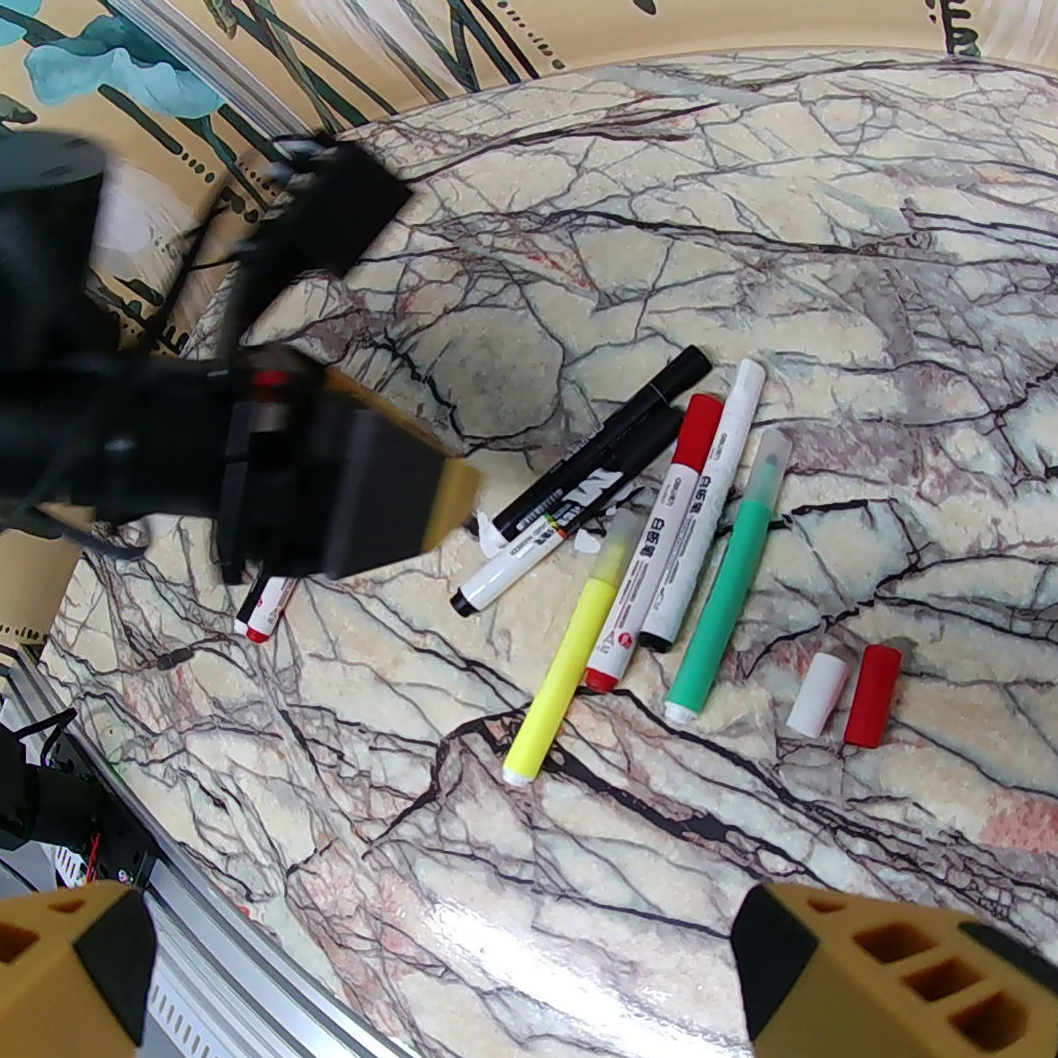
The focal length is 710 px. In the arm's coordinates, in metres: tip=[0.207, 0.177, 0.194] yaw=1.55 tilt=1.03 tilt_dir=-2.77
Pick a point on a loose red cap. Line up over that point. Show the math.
Loose red cap: at (868, 694)
Where the gripper would land: (728, 844)
Gap right in the picture: about 0.064 m
Gap up in the picture: about 0.048 m
Picture right, in the arm's axes = (cos(yaw), sin(yaw)) = (cos(1.55), sin(1.55)) = (0.021, 1.000)
Picture up, in the arm's axes = (-sin(yaw), cos(yaw)) = (-1.000, 0.021)
Move = gap right * picture right + gap up * picture up = 0.064 * (0.021, 1.000) + 0.048 * (-1.000, 0.021) = (-0.047, 0.065) m
New position = tip + move = (0.207, 0.177) + (-0.047, 0.065) = (0.160, 0.242) m
Distance to move = sqrt((-0.047)^2 + 0.065^2) = 0.080 m
Lined up already (within 0.02 m)? 0.080 >= 0.02, so no
